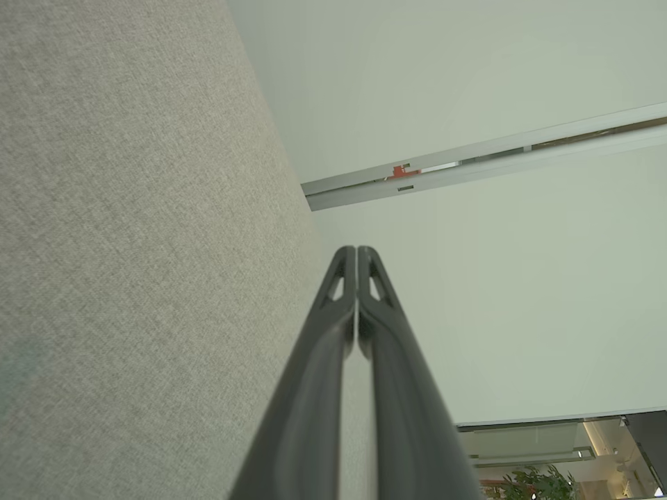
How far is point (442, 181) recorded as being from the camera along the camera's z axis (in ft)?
2.382

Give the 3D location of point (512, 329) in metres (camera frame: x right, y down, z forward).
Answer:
(0.508, 0.225, 0.944)

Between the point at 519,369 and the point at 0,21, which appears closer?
the point at 0,21

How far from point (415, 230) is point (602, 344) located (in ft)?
2.188

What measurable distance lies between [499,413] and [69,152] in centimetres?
139.4

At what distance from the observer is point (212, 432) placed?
0.214 metres

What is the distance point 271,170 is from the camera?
0.350m

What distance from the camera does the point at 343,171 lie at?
0.746 meters

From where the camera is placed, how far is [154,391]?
0.590 ft

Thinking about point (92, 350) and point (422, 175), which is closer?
point (92, 350)

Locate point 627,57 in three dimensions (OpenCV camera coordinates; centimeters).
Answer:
(51.4, -33.7, 53.9)

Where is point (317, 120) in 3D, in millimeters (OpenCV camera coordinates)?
(-31, -267, 686)

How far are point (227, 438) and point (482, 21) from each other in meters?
0.686

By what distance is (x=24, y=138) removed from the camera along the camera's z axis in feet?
0.450

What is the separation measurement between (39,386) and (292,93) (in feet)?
2.113

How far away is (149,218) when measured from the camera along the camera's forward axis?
0.627 ft

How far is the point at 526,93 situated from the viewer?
0.597 meters

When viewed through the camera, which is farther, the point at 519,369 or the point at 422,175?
the point at 519,369

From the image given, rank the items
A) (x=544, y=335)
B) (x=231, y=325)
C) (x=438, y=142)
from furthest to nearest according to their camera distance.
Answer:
(x=544, y=335) → (x=438, y=142) → (x=231, y=325)

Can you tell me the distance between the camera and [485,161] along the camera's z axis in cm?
69.1

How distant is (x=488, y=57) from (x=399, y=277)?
53.1cm

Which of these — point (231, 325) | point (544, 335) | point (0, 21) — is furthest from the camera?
point (544, 335)

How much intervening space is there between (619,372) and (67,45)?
1382 millimetres
